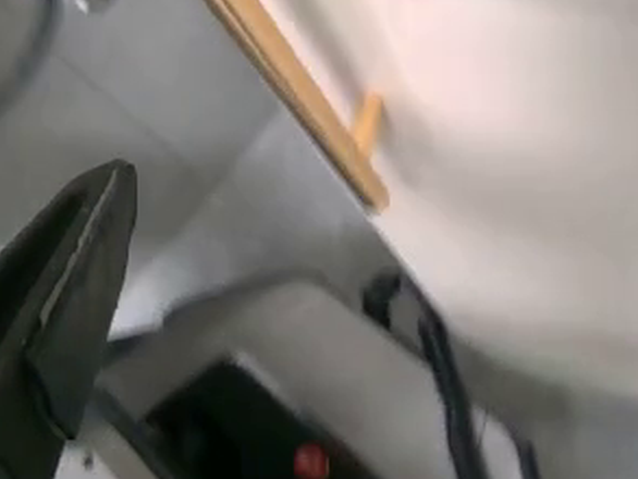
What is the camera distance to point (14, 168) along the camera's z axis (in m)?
0.800

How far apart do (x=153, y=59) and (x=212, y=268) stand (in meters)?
0.295

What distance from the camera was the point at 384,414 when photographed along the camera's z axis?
55.7 centimetres

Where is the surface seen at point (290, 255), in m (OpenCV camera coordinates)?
(-0.035, 0.020, 0.923)

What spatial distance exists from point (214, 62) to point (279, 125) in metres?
0.144

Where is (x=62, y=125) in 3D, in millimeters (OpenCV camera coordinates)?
(-284, -128, 802)

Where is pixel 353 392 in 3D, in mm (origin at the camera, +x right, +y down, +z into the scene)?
(29, 121, 571)

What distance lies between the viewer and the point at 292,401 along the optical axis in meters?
0.587

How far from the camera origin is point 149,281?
102.1 centimetres

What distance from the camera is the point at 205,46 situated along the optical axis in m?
0.859

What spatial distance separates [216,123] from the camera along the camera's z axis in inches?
37.00

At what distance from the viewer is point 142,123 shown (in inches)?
34.05

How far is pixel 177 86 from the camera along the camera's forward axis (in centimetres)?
86.4

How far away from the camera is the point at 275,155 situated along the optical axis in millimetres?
977
